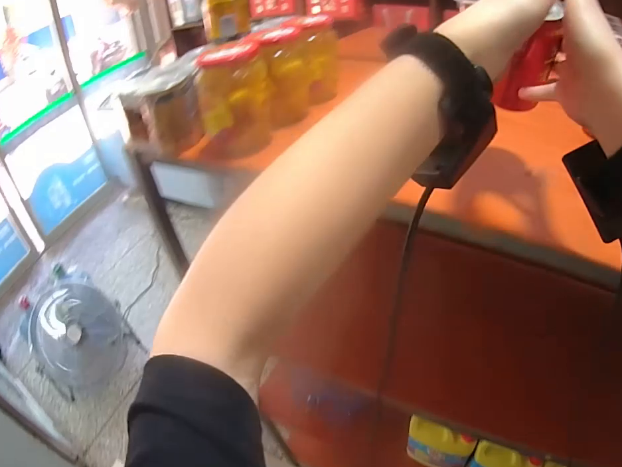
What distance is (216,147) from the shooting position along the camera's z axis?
47.8 centimetres

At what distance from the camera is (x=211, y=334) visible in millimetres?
179

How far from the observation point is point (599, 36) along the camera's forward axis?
169 mm

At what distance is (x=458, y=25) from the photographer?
0.610 feet

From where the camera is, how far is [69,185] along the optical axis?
274.6cm

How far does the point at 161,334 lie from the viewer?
19.2 cm

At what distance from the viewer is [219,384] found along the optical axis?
172 millimetres

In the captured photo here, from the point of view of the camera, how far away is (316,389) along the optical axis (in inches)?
39.32

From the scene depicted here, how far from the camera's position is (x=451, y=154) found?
9.05 inches
